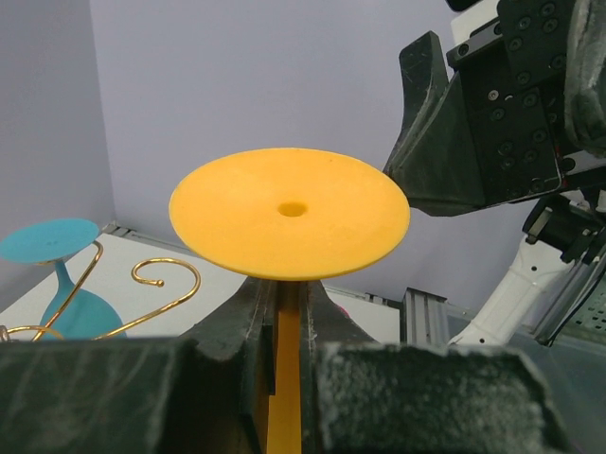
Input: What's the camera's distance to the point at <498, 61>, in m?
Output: About 0.180m.
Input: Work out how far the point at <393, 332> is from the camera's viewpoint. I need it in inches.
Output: About 29.3in.
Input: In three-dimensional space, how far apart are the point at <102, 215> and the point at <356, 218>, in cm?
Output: About 91.1cm.
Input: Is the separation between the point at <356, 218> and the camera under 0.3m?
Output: Yes.
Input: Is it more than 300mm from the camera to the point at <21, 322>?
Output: Yes.
